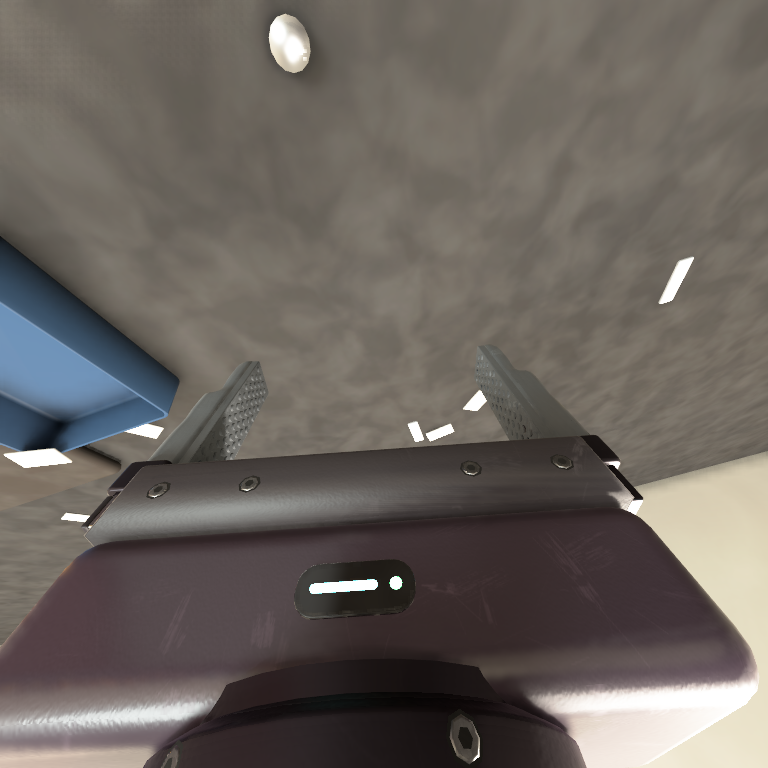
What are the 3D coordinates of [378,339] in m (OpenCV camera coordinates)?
(-0.006, -0.051, 0.353)

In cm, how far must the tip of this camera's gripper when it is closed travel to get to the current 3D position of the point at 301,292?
16.9

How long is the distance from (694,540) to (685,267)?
0.92 m

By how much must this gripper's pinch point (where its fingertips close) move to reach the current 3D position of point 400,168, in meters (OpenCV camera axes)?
(0.020, -0.155, 0.070)

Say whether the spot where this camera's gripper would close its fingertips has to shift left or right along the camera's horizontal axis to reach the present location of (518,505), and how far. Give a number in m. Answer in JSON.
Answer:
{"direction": "right", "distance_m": 0.034}

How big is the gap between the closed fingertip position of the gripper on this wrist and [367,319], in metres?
0.18

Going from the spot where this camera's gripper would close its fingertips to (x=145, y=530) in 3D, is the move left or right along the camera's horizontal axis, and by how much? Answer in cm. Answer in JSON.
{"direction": "left", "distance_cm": 4.0}

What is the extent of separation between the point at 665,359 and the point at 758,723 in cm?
85.3

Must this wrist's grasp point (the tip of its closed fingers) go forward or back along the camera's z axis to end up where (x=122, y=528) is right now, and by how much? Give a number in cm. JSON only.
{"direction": "back", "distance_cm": 10.1}

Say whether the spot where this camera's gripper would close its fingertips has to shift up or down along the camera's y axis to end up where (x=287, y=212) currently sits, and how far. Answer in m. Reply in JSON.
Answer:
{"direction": "up", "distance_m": 0.127}

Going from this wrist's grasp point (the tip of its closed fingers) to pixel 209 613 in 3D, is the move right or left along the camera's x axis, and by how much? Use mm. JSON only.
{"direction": "left", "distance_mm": 19}

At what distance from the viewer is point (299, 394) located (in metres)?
0.40

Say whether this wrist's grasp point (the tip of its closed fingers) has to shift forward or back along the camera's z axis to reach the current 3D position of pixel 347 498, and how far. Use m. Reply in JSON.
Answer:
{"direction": "back", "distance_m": 0.098}

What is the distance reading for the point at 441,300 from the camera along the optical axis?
0.33 metres

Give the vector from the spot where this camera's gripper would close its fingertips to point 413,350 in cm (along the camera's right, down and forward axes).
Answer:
(4.3, -3.3, 21.2)

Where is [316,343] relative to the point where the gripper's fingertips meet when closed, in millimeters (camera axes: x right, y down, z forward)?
(-67, -37, 179)

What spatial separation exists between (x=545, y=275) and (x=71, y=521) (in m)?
0.82

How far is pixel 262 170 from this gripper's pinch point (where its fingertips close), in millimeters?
174

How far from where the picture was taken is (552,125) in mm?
230

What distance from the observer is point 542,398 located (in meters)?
0.11
